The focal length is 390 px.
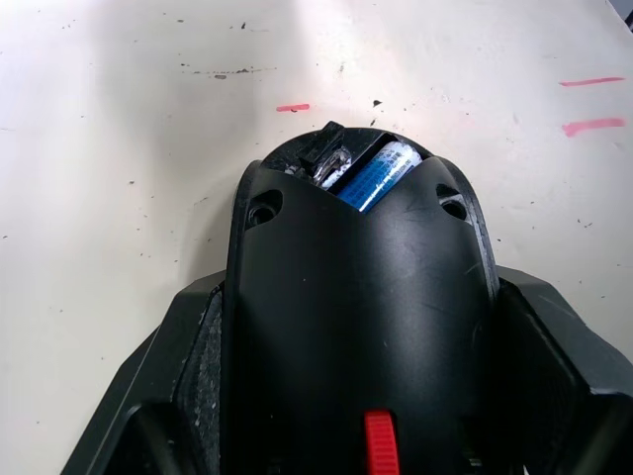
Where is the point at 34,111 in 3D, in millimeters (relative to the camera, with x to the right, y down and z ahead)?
(-99, -44, 134)

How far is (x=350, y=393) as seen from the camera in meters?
0.068

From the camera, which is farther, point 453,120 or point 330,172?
point 453,120

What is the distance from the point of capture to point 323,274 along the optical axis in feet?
0.254

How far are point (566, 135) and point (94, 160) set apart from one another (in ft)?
0.501

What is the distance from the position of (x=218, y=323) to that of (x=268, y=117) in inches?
3.10

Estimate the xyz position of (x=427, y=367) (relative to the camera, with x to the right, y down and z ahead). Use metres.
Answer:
(0.020, 0.024, 0.070)

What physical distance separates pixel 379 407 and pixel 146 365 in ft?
0.128

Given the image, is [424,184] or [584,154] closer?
[424,184]

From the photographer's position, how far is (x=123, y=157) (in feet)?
0.405

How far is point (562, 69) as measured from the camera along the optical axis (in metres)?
0.139

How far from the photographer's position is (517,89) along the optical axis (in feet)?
0.441

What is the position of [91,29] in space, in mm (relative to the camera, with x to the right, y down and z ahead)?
(-90, -83, 153)

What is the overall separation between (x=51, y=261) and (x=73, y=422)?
0.146 feet

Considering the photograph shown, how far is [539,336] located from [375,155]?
55 millimetres

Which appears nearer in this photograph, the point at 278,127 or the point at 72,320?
the point at 72,320

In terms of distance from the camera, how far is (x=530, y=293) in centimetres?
7.4

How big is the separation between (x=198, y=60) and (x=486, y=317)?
0.131 meters

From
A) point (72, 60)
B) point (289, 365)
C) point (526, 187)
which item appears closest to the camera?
point (289, 365)

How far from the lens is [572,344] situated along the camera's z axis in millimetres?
62

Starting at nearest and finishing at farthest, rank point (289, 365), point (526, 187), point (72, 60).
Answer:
point (289, 365) → point (526, 187) → point (72, 60)

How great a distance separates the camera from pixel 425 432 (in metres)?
0.067

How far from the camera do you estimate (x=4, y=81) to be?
5.55 inches
